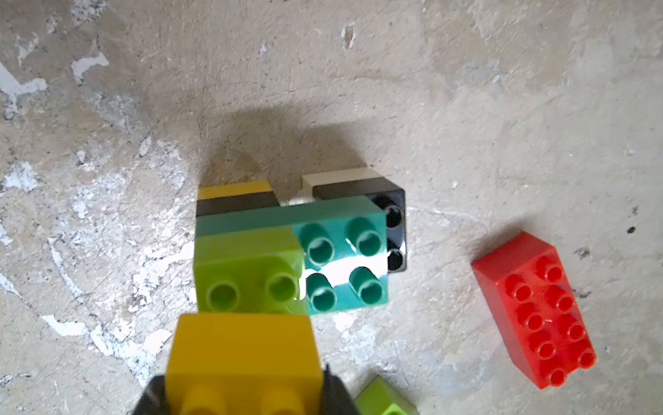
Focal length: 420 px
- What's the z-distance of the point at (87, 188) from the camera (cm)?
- 16.8 cm
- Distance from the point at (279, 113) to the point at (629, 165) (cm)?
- 17.9 cm
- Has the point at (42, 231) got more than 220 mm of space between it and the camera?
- nope
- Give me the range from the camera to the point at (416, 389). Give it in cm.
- 24.5 cm
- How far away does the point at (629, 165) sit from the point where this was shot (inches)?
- 9.5 in
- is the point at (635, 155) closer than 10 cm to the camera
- nope
